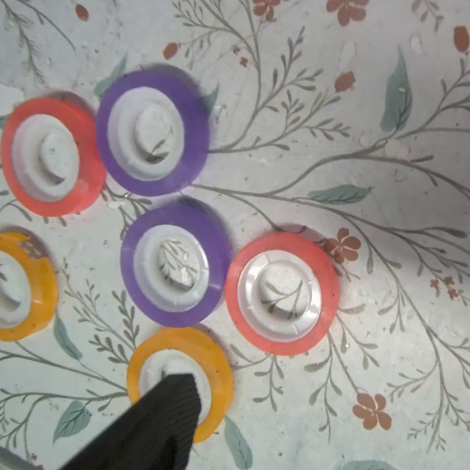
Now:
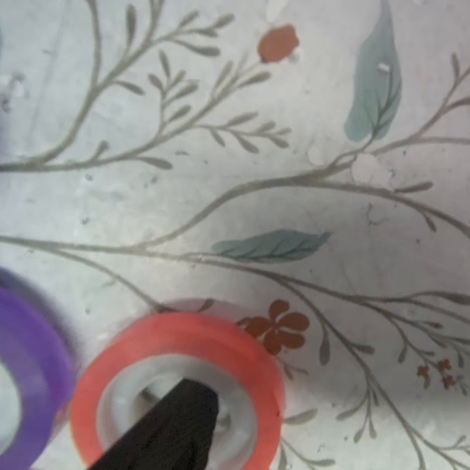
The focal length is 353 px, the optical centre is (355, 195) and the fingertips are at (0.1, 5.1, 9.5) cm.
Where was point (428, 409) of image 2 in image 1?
[439, 314]
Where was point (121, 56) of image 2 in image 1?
[269, 93]
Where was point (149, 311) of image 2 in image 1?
[272, 231]
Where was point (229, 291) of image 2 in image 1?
[315, 221]
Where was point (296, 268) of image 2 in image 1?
[353, 208]
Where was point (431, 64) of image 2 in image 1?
[429, 86]
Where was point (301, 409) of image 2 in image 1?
[355, 303]
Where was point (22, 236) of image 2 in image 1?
[216, 186]
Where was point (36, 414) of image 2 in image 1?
[213, 285]
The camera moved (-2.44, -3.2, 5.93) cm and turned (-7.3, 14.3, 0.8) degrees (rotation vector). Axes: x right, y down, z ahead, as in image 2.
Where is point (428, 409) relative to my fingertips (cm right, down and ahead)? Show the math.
Same point in image 1: (439, 314)
Lens distortion: small
With the camera's turn undone = (439, 314) rotated by (7.3, -14.3, -0.8) degrees = (349, 263)
Parallax in y = 263 - 409 = -146 px
Pixels from centre = 263 - 195 = 68 px
Depth = (focal length * move down - pixels from centre * move ahead) / parallax = (353 * (-3.2) - 68 * 5.93) / (-146) = (-1129.6 - 403.24) / (-146) = -1532.84 / (-146) = 10.5 cm
Right of the camera ≈ 2.2 cm
Down from the camera ≈ 6.0 cm
Offset = (right, down, depth) - fingertips = (2.2, 6.0, 10.5) - (0.1, 5.1, 9.5) = (2.1, 0.9, 1.0) cm
Between the fingers? maybe
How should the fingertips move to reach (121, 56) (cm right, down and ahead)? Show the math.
Same point in image 1: (269, 93)
Lens distortion: small
With the camera's turn undone = (269, 93) rotated by (7.3, -14.3, -0.8) degrees = (158, 30)
Parallax in x = 158 - 121 = 37 px
Pixels from centre = 158 - 355 = -197 px
Depth = (focal length * move right - pixels from centre * move ahead) / parallax = (353 * (-2.44) - (-197) * 5.93) / 37 = (-861.32 - (-1168.21)) / 37 = 306.89 / 37 = 8.3 cm
Right of the camera ≈ -5.6 cm
Down from the camera ≈ -3.1 cm
Offset = (right, down, depth) - fingertips = (-5.6, -3.1, 8.3) - (0.1, 5.1, 9.5) = (-5.7, -8.2, -1.2) cm
Between the fingers? no
